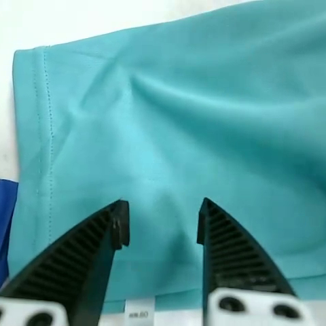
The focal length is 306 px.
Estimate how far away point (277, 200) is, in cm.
14.9
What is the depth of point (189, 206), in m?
0.155
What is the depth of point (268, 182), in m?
0.153
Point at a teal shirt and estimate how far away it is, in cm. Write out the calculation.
Position in the image: (211, 115)
Opposite edges: (183, 19), (183, 308)
Span in the image = 308 − 19 = 289 px
True span ≈ 15.9 cm
Depth = focal length × true span / span in the image = 306 × 15.9 / 289 = 16.8 cm
